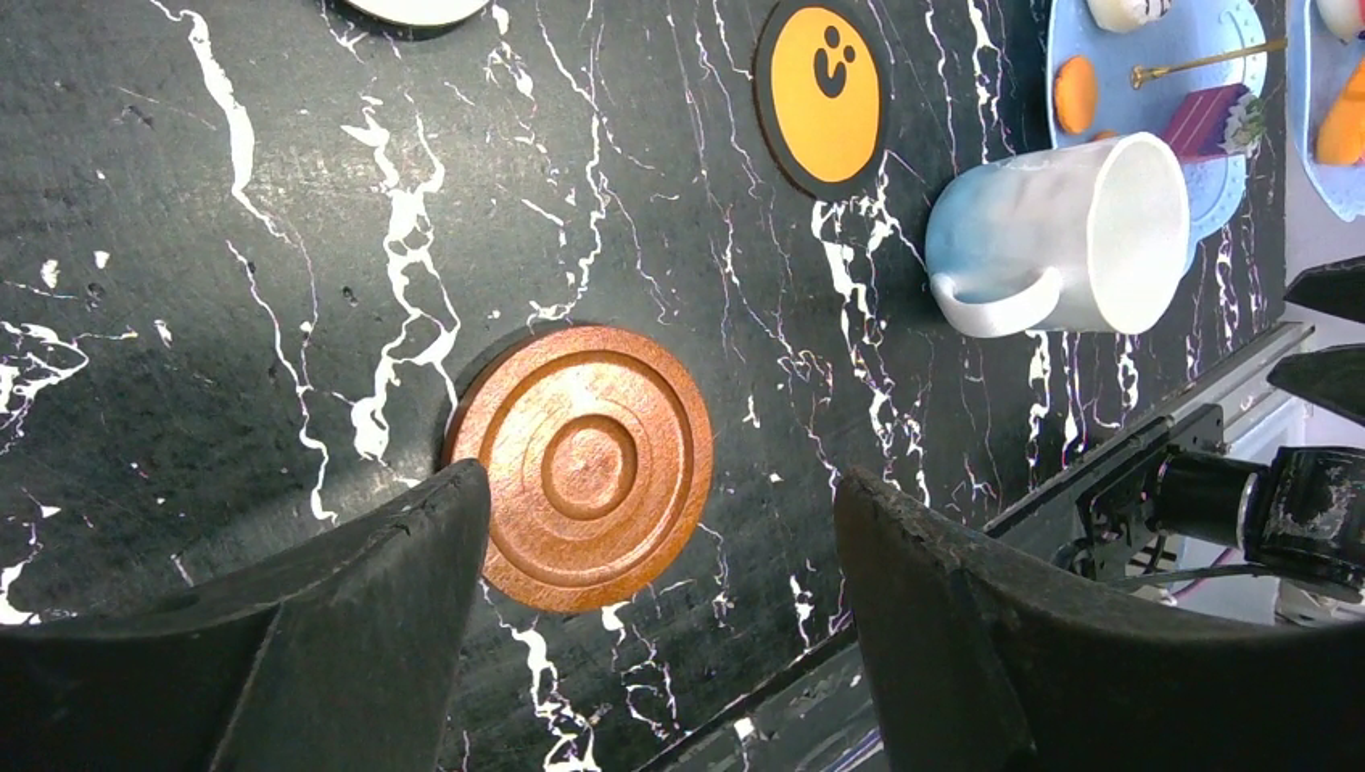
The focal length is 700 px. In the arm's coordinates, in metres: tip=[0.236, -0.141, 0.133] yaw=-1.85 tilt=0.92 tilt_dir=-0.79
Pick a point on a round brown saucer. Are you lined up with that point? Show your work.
Round brown saucer: at (580, 418)
Spot straight below the gripper: (493, 413)
Offset right in the image ≈ 0.035 m
Offset up in the image ≈ -0.005 m
Image right, in the arm's axes = (cos(yaw), sin(yaw)) = (cos(-1.85), sin(-1.85)) = (-0.276, -0.961)
Image up, in the arm's axes = (-sin(yaw), cos(yaw)) = (0.961, -0.276)
Move = offset right * image right + offset up * image up = 0.035 * (-0.276, -0.961) + (-0.005) * (0.961, -0.276) = (-0.014, -0.032) m
Goal = tip + move = (0.236, -0.141) + (-0.014, -0.032) = (0.222, -0.173) m
Length of the move = sqrt((-0.014)^2 + (-0.032)^2) = 0.035 m
Lined up (within 0.02 m)? 0.035 >= 0.02, so no
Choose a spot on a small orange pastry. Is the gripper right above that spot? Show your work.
Small orange pastry: at (1077, 84)
Spot straight below the gripper: (493, 413)
Offset right in the image ≈ 0.345 m
Offset up in the image ≈ 0.169 m
Image right, in the arm's axes = (cos(yaw), sin(yaw)) = (cos(-1.85), sin(-1.85)) = (-0.276, -0.961)
Image up, in the arm's axes = (-sin(yaw), cos(yaw)) = (0.961, -0.276)
Move = offset right * image right + offset up * image up = 0.345 * (-0.276, -0.961) + 0.169 * (0.961, -0.276) = (0.067, -0.378) m
Goal = tip + move = (0.236, -0.141) + (0.067, -0.378) = (0.303, -0.519) m
Length of the move = sqrt(0.067^2 + (-0.378)^2) = 0.384 m
Lined up (within 0.02 m)? 0.384 >= 0.02, so no
